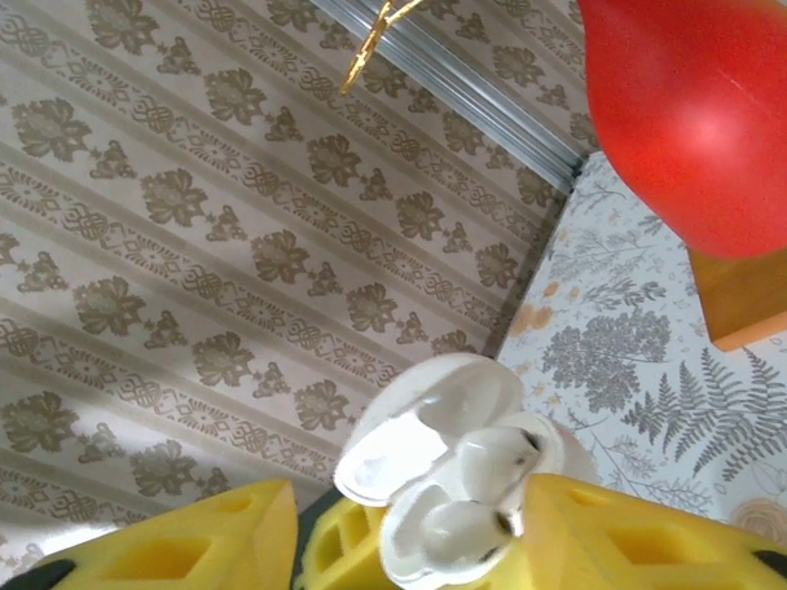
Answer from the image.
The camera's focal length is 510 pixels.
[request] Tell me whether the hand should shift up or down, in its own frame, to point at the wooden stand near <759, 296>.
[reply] Down
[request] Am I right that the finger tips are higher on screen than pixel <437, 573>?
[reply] Yes
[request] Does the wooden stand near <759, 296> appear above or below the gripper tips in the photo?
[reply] Above
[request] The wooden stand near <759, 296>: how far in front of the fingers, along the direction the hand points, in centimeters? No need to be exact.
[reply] About 26 centimeters
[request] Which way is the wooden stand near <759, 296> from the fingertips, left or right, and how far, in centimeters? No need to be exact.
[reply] Right 25 centimeters
